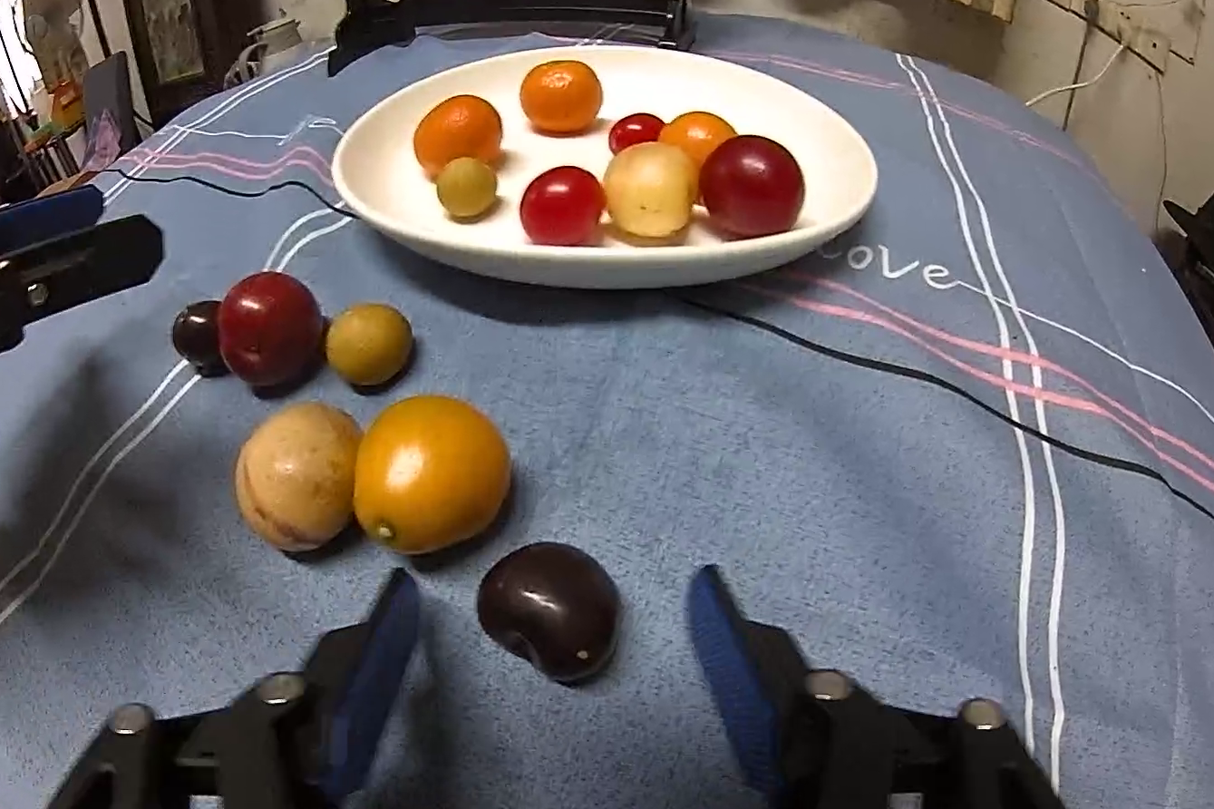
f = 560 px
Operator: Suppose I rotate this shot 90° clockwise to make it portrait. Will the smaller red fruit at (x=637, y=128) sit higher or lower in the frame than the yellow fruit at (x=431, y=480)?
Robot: lower
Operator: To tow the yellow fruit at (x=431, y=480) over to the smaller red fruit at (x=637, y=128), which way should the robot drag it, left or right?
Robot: right
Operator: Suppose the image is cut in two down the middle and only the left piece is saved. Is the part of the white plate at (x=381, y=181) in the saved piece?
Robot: yes
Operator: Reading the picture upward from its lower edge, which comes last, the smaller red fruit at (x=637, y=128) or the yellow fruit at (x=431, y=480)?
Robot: the smaller red fruit
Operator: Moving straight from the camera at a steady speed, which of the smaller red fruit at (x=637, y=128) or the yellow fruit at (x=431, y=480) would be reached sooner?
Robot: the yellow fruit
